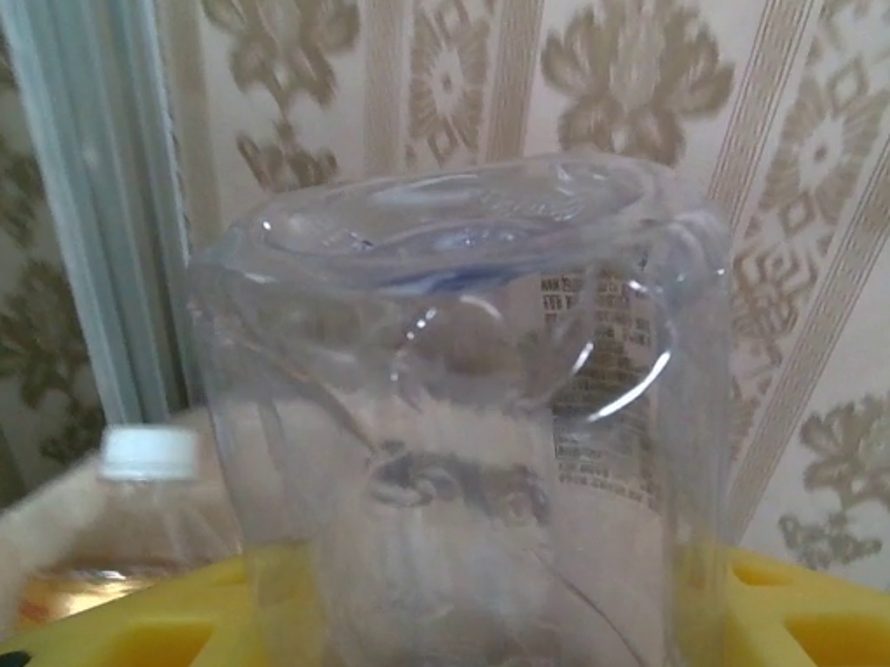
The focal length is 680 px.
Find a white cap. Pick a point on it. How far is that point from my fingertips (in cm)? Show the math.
Where the fingertips would meet: pixel (500, 574), depth ~ 9.4 cm
White cap: pixel (138, 451), depth ~ 22.6 cm
Ahead = object depth - fingertip depth = 22.6 - 9.4 = 13.2 cm
Right of the fingertips ~ -11.9 cm
Down from the fingertips ~ 0.8 cm
Total distance = sqrt(ahead**2 + right**2 + down**2) = sqrt(13.2**2 + (-11.9)**2 + 0.8**2) = 17.8 cm
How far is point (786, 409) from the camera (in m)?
0.30
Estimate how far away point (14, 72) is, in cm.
26.3
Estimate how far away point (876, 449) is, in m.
0.30
